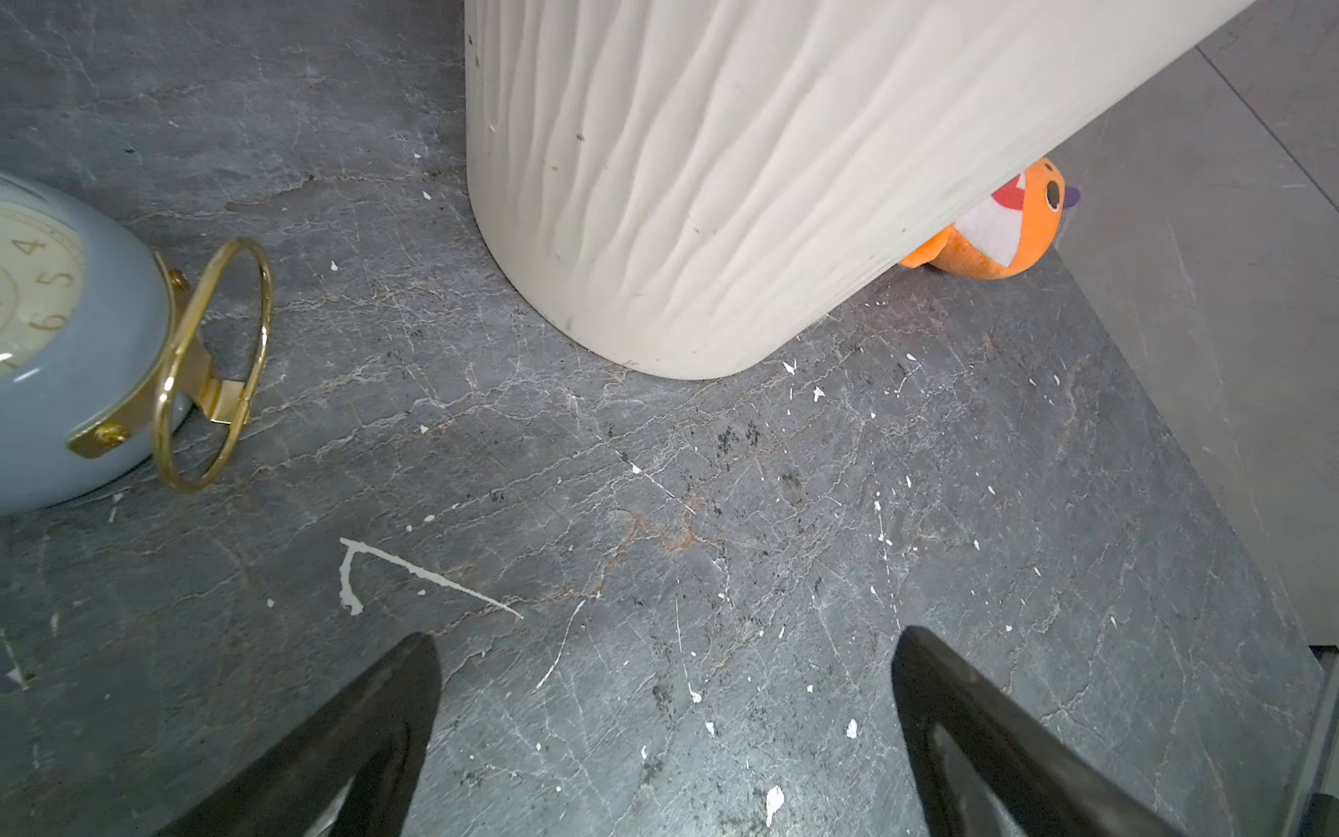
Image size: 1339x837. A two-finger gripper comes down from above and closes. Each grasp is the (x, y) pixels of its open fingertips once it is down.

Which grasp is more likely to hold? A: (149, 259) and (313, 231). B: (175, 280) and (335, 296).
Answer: B

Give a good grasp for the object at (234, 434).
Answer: [[137, 347], [285, 372]]

